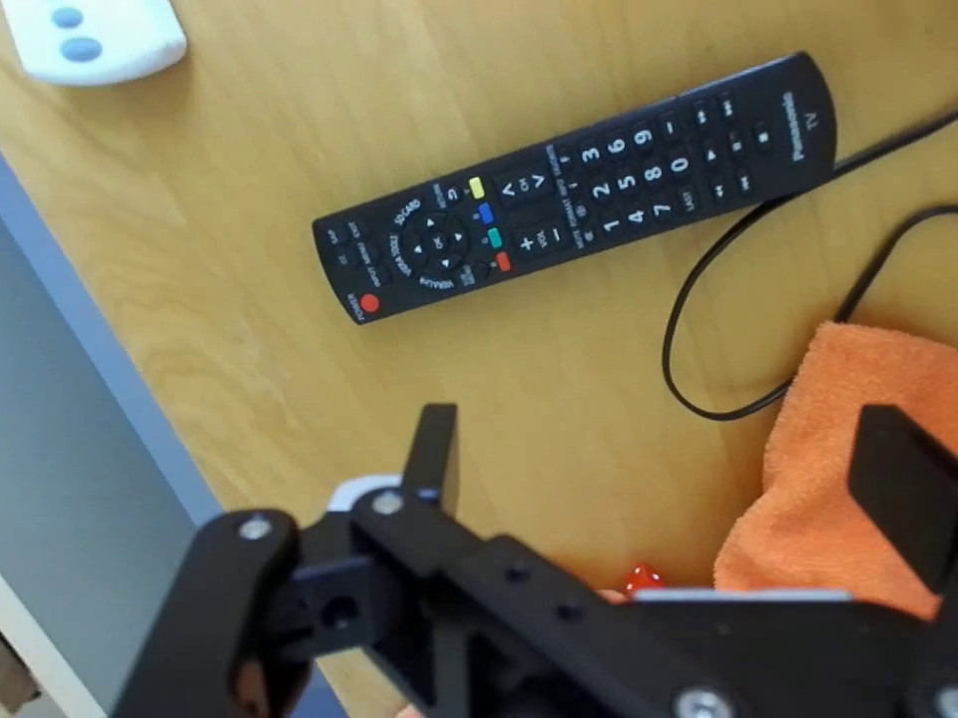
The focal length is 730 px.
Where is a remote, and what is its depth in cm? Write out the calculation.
Location: (724, 148)
Edges: (327, 276), (833, 111)
Size in pixels = √((833 - 327)² + (276 - 111)²) = 532 px
Actual size ≈ 21.2 cm
Depth = focal length · actual size / size in pixels = 730 · 21.2 / 532 = 29.1 cm
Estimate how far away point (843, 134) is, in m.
0.299
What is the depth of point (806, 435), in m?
0.324
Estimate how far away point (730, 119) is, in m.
0.276
